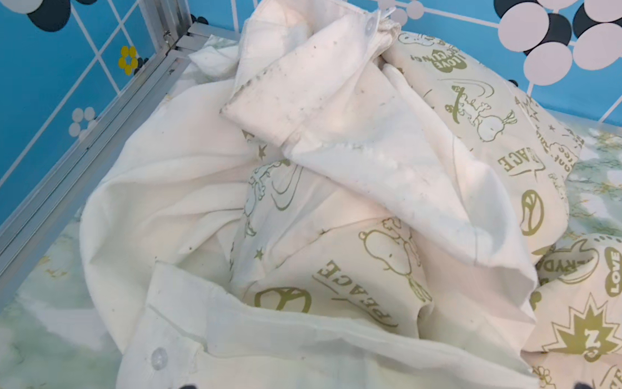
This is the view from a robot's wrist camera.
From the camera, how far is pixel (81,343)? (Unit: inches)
Pixel (81,343) sits about 11.4 in away.
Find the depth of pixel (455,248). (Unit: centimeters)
16.7 cm.
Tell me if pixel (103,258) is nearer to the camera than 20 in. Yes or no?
Yes.
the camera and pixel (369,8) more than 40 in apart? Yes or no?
No.
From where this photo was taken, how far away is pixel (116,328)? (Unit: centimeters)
25.6 cm from the camera.
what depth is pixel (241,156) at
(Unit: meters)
0.315 m.
